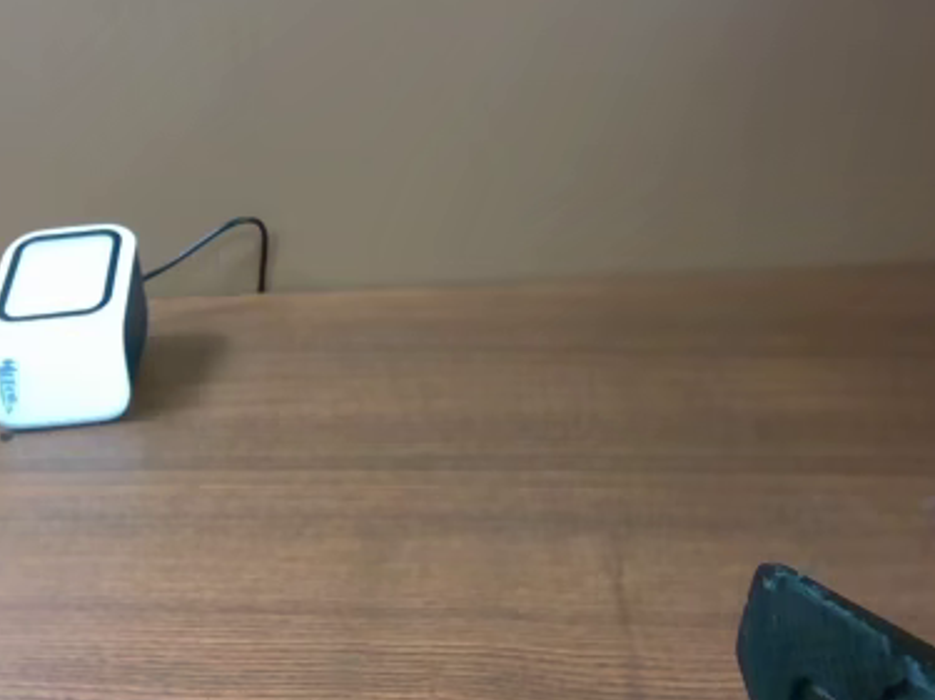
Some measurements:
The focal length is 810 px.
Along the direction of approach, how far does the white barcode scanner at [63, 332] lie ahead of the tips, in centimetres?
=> 34.9 centimetres
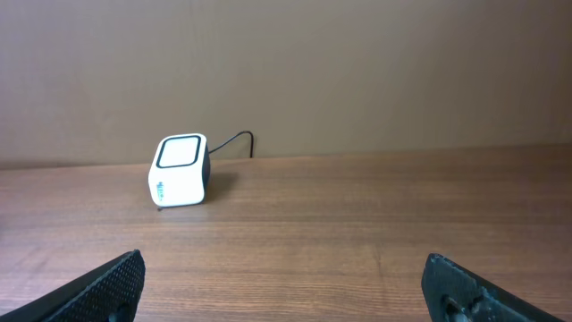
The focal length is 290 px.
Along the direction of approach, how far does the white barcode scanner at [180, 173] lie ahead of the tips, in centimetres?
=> 34.8 centimetres
